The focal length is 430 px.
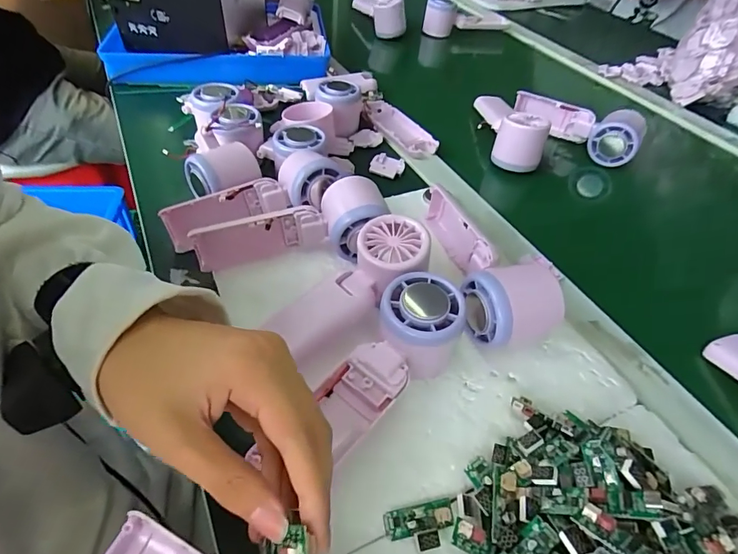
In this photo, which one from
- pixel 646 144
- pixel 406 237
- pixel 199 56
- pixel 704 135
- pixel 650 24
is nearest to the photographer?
pixel 406 237

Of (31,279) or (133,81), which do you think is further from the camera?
(133,81)

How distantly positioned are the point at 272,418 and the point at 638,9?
1.319 metres

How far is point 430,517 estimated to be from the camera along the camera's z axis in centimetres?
24.5

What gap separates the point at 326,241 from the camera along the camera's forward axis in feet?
1.235

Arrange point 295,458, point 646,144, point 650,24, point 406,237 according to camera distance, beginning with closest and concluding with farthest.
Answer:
point 295,458 < point 406,237 < point 646,144 < point 650,24

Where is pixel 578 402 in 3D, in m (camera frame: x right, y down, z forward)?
(0.146, 0.088, 0.307)

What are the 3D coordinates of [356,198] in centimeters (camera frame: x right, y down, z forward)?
(-1.2, -6.9, 38.1)

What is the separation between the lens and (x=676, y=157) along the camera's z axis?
2.371 ft

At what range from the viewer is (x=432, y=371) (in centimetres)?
30.9

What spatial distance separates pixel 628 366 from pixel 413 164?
0.311 metres

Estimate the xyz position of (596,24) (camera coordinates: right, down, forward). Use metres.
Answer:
(0.543, -0.605, 1.053)

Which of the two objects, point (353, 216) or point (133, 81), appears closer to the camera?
point (353, 216)

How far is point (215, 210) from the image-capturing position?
15.03 inches

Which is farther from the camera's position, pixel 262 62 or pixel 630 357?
pixel 262 62

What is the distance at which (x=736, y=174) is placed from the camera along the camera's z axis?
0.664 metres

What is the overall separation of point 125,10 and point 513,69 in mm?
691

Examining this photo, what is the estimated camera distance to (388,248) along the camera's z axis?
0.321 metres

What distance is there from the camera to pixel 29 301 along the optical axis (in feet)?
0.813

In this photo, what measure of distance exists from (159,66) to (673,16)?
115.5 centimetres

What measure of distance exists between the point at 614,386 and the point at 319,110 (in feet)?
1.256

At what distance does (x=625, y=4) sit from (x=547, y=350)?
1133mm

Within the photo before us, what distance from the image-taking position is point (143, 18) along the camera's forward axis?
0.589 metres
